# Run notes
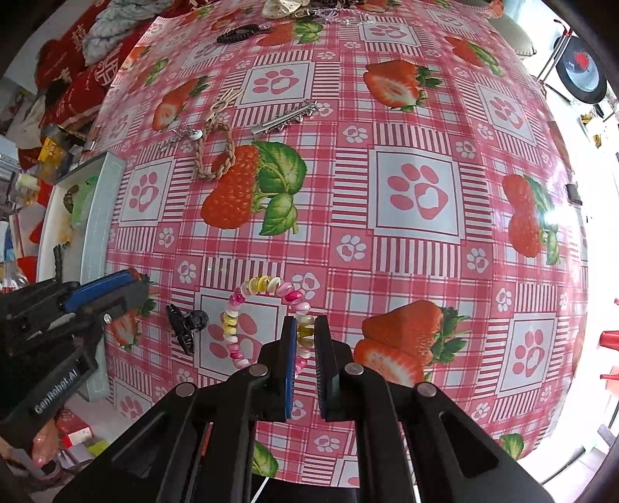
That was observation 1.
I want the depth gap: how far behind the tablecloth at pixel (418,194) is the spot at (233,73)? around 4.5 centimeters
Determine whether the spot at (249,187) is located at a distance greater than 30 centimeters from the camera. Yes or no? no
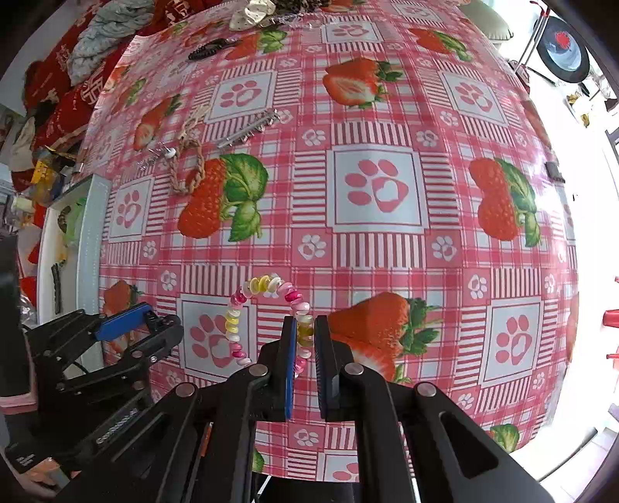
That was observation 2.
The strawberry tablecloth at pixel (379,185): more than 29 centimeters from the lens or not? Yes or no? no
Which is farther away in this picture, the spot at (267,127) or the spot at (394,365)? the spot at (267,127)
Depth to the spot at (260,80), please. around 19.5 centimeters
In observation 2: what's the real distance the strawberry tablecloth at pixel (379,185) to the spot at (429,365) around 13.5 centimeters
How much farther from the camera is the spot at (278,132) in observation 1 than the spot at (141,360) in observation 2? 6.8 centimeters
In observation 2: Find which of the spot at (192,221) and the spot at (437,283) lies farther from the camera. the spot at (192,221)
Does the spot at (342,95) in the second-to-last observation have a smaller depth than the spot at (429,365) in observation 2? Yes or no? no
